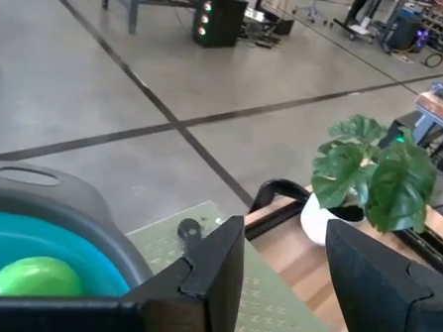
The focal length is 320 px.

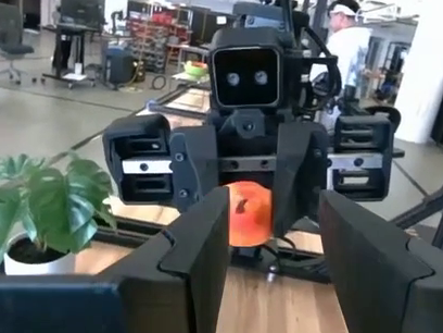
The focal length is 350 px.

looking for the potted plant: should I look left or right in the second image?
left
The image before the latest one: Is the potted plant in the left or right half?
right
